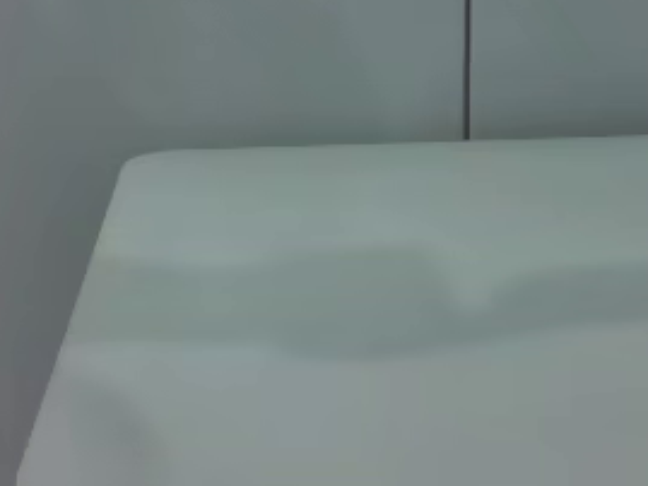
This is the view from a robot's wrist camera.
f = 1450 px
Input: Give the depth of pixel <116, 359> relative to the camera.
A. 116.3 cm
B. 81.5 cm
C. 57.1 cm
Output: C. 57.1 cm
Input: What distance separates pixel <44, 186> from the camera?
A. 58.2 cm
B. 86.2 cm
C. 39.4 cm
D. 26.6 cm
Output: B. 86.2 cm
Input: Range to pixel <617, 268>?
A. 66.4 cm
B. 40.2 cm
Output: A. 66.4 cm
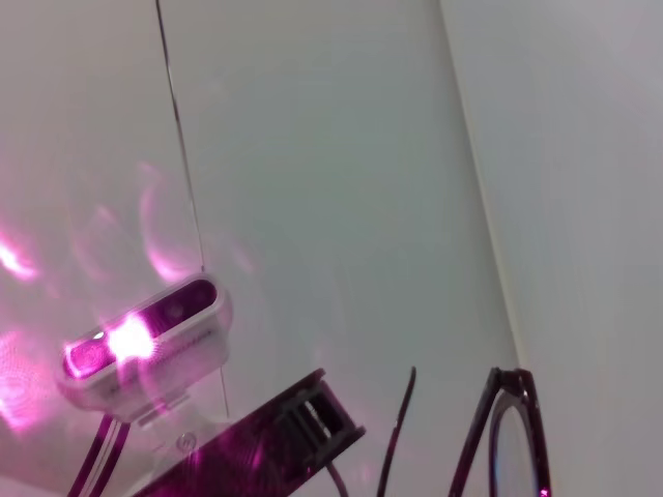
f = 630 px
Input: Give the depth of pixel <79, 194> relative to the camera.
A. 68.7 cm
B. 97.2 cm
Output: A. 68.7 cm
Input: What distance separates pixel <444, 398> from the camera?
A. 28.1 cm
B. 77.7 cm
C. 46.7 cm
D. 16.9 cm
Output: B. 77.7 cm
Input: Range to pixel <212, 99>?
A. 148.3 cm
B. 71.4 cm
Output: B. 71.4 cm
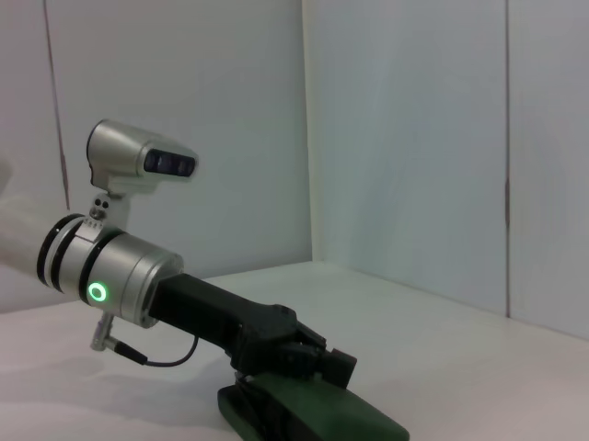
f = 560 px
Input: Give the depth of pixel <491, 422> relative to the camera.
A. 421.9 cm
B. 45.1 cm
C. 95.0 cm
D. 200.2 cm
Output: B. 45.1 cm
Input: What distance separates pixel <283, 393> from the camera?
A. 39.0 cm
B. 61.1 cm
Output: A. 39.0 cm
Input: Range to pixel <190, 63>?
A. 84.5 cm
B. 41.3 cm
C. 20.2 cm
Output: A. 84.5 cm
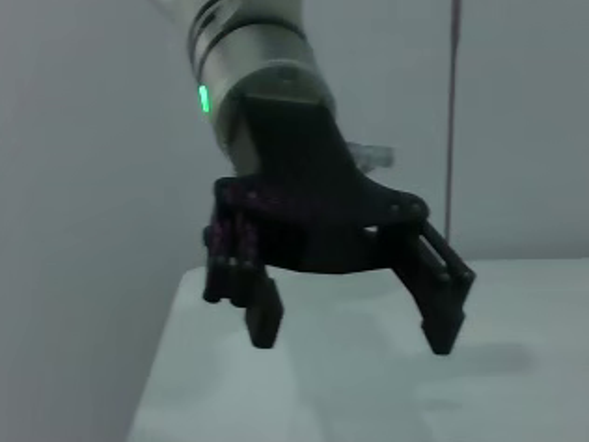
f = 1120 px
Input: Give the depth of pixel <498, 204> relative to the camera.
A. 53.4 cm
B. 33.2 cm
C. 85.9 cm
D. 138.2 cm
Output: C. 85.9 cm
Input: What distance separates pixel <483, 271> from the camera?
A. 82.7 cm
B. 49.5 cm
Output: A. 82.7 cm
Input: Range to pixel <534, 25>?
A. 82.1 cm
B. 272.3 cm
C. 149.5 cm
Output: A. 82.1 cm
